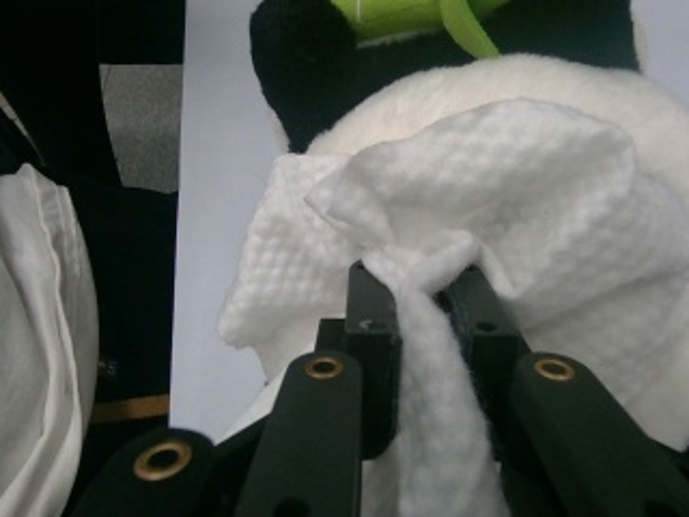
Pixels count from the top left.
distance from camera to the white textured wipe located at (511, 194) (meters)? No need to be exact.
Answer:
0.09 m.
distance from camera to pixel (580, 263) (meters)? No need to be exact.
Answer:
0.09 m.
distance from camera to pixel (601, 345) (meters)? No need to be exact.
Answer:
0.09 m.
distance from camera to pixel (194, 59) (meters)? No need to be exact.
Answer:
0.33 m.
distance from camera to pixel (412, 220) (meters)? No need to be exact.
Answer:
0.10 m.
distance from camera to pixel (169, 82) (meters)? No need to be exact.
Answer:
1.57 m.
